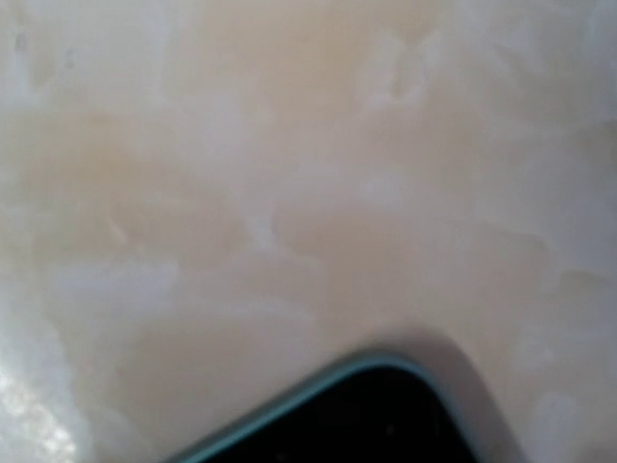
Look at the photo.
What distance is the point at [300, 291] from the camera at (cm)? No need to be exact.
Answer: 10 cm.
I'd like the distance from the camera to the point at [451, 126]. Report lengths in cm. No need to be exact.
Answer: 10 cm.
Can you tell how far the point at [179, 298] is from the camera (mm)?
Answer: 95 mm.
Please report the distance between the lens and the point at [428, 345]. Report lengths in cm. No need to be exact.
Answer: 10 cm.
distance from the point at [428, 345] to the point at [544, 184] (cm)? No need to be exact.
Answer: 4 cm.
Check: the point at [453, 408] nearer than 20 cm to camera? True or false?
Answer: True.
